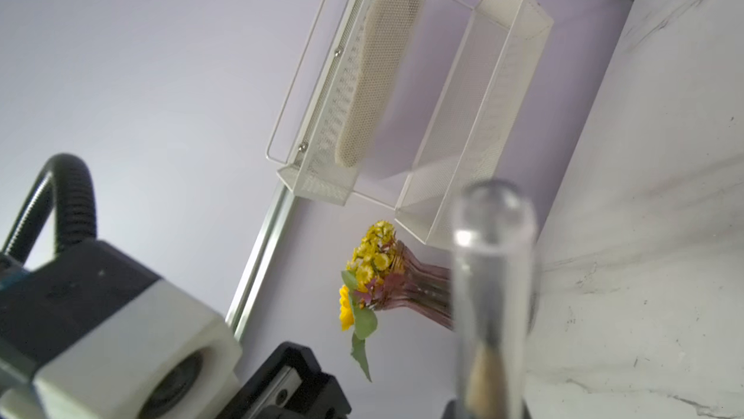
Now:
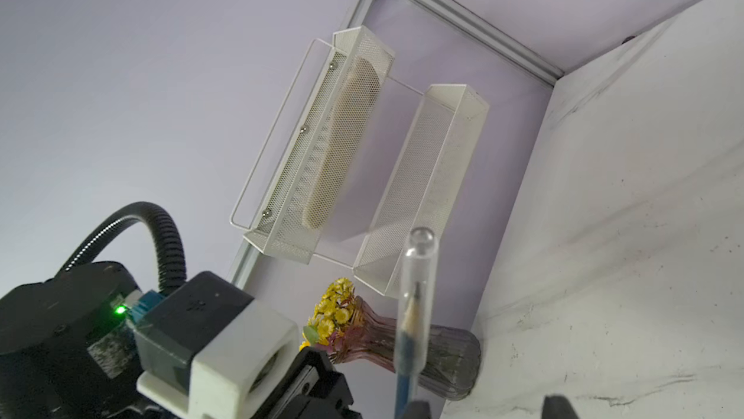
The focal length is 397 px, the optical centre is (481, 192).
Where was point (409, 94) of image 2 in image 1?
[458, 9]
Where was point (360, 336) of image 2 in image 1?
[401, 284]
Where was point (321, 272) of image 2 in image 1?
[361, 213]
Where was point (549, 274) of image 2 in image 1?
[619, 232]
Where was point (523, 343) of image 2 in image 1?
[582, 308]
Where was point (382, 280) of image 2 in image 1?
[424, 225]
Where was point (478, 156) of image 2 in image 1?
[537, 85]
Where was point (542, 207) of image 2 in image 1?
[613, 148]
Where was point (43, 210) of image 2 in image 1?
[84, 140]
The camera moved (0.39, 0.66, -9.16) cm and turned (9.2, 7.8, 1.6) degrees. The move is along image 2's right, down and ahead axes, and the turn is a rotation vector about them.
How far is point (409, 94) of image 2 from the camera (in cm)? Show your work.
Match in image 1: (458, 9)
Lens distortion: small, but non-square pixels can throw off triangulation
Depth by eye: about 73.4 cm
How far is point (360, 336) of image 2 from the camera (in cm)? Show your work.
Match in image 1: (401, 284)
Lens distortion: small, but non-square pixels can throw off triangulation
Depth by eye: about 59.3 cm
